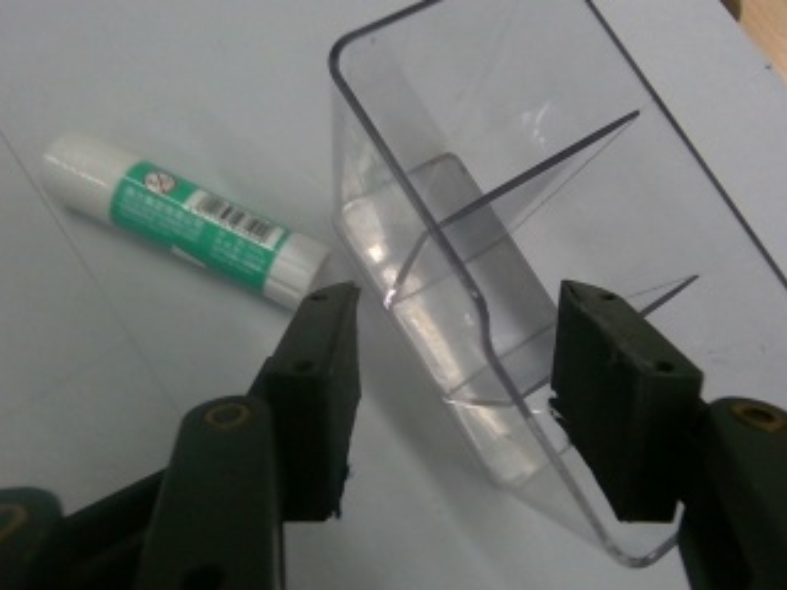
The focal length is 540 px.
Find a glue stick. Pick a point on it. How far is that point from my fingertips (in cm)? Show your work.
Where the fingertips would meet: pixel (452, 325), depth ≈ 11.2 cm
Glue stick: pixel (116, 188), depth ≈ 17.4 cm
Forward = object depth − fingertip depth = 17.4 − 11.2 = 6.2 cm
Right of the fingertips ≈ -10.5 cm
Down from the fingertips ≈ -4.1 cm
Distance = √(forward² + right² + down²) = √(6.2² + (-10.5)² + (-4.1)²) = 12.9 cm
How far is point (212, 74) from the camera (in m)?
0.212
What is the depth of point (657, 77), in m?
0.240
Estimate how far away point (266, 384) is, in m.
0.072
